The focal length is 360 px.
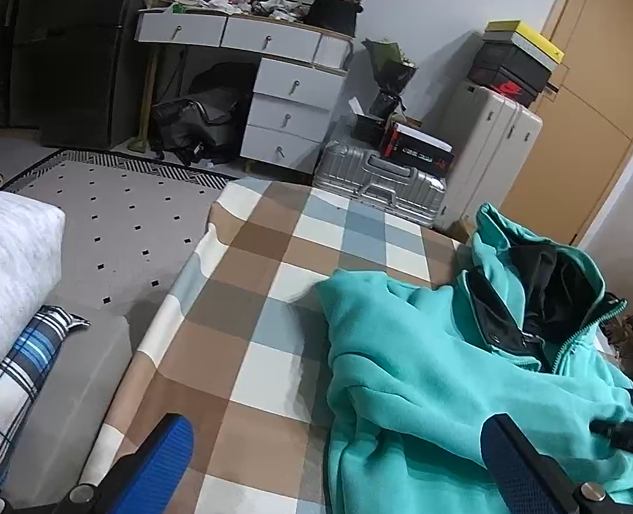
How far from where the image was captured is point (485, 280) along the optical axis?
0.397 m

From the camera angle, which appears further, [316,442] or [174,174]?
[174,174]

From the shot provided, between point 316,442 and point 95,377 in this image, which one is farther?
point 316,442

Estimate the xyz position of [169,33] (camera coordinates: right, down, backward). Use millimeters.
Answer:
(-583, -919, -1136)

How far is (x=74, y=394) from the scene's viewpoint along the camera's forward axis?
0.162 metres

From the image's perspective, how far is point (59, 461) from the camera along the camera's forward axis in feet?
0.428

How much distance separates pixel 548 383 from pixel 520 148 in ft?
4.083

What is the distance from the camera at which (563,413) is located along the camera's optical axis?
0.287 meters

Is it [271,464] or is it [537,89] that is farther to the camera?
[537,89]

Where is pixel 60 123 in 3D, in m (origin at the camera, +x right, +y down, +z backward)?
(-1.247, -0.725, -1.344)

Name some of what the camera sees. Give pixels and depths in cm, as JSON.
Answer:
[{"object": "door", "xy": [598, 113], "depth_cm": 144.3}, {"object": "checked bedcover", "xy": [243, 364], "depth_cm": 26.8}]

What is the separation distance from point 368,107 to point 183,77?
0.967m

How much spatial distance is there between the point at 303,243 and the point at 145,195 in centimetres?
102.1

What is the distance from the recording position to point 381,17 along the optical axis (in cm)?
142.7

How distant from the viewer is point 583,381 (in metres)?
0.337

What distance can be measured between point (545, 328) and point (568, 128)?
1.777 metres

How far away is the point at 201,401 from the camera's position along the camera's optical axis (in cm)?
22.7

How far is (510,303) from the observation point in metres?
0.390
